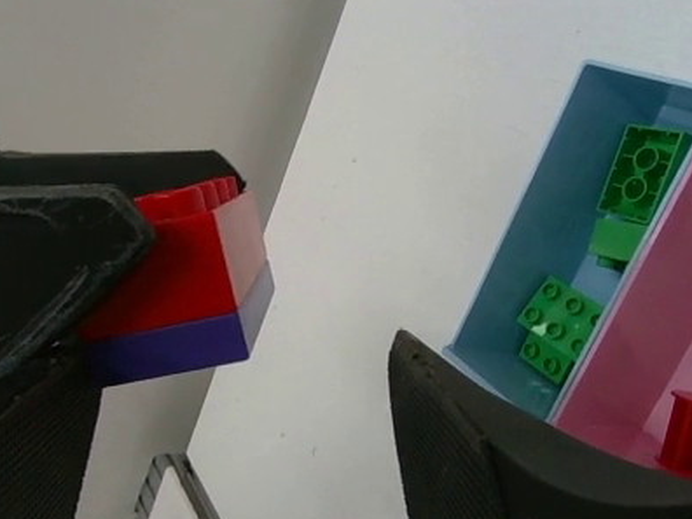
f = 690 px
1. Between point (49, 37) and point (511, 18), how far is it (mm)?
389 millimeters
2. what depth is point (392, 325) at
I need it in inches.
21 inches
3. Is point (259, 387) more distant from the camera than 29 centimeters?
yes
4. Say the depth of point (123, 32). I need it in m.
0.62 meters
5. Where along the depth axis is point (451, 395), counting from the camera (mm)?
107 millimeters
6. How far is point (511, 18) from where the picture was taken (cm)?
49 centimeters
